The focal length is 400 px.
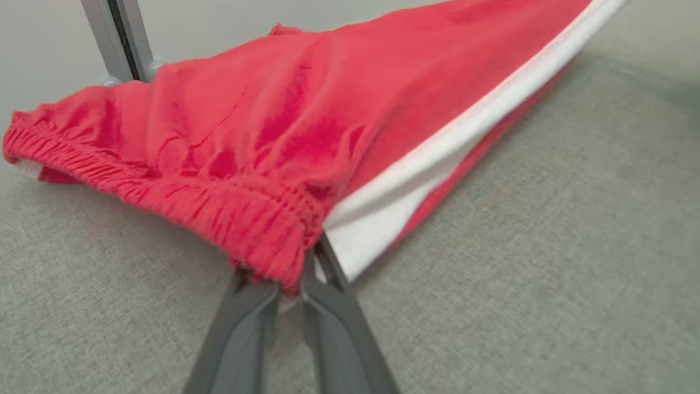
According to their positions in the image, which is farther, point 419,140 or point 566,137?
point 566,137

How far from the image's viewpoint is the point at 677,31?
0.372m

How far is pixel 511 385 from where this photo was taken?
0.434 feet

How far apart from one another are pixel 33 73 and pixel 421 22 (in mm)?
455

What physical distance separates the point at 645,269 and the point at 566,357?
2.35 inches

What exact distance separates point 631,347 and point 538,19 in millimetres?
161

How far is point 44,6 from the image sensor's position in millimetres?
402

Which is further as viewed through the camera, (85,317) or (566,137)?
(566,137)

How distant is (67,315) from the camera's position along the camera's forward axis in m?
0.132

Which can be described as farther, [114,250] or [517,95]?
[517,95]

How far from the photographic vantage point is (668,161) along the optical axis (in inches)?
8.89

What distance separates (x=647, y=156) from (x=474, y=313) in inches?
5.96

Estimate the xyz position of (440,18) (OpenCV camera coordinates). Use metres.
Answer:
(0.057, -0.114, 0.262)

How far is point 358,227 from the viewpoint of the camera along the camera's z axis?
13.7 cm

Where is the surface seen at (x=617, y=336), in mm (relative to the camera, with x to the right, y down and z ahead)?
(94, 49, 149)

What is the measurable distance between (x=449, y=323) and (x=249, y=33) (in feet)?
1.967

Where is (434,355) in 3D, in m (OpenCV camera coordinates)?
(0.028, 0.053, 0.136)

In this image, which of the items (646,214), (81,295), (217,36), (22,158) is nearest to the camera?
(81,295)

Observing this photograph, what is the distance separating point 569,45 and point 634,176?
73mm

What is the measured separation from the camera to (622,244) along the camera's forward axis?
0.180 meters

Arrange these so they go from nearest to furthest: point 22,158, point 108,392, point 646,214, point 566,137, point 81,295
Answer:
point 108,392, point 81,295, point 22,158, point 646,214, point 566,137

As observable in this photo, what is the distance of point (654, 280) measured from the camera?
168 mm

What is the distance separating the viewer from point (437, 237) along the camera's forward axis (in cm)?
17.3
